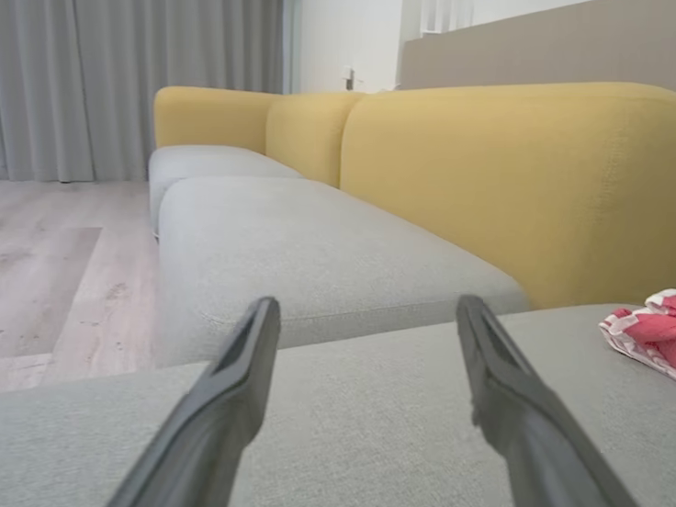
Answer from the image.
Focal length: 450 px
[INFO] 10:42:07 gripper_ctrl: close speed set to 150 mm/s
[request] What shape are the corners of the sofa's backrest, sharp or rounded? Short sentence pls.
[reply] The backrest's corners are rounded.
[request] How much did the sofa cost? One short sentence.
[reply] I can't tell the sofa's price from a photo.
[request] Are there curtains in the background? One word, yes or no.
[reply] Yes
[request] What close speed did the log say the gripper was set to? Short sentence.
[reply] The gripper close speed was set to 150 mm/s.
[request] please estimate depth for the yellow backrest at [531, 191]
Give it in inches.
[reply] Roughly 30.8 inches from the viewpoint.
